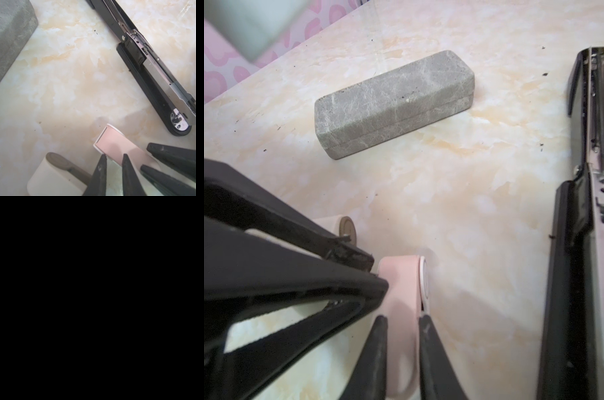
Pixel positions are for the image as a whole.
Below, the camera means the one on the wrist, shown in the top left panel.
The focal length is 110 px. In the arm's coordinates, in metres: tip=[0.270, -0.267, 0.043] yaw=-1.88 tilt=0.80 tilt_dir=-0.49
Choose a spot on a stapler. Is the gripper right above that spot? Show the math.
Stapler: pixel (156, 68)
Going straight down, the gripper lands at: (111, 160)
Error right in the picture ≈ 0.057 m
Error up in the picture ≈ 0.095 m
Picture right, in the arm's axes = (cos(yaw), sin(yaw)) = (cos(-1.88), sin(-1.88)) = (-0.304, -0.953)
Picture up, in the arm's axes = (-sin(yaw), cos(yaw)) = (0.953, -0.304)
Move = error right * picture right + error up * picture up = 0.057 * (-0.304, -0.953) + 0.095 * (0.953, -0.304) = (0.073, -0.083) m
New position = tip + move = (0.270, -0.267) + (0.073, -0.083) = (0.343, -0.350) m
Length of the move = sqrt(0.073^2 + (-0.083)^2) = 0.111 m
Lined up (within 0.02 m)? 0.111 >= 0.02, so no
